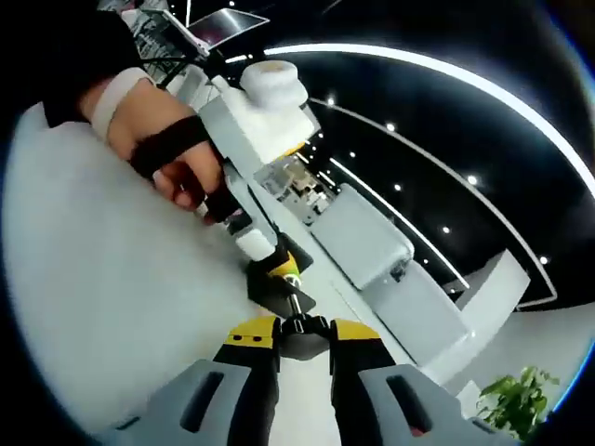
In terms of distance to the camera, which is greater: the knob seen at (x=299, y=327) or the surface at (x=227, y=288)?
the surface at (x=227, y=288)
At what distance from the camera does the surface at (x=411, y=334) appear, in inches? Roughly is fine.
22 in
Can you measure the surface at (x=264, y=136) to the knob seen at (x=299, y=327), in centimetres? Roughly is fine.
12 cm
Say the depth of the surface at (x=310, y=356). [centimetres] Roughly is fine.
11 cm
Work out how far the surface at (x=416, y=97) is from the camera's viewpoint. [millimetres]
2037 mm
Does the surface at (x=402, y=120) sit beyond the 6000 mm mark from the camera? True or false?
false
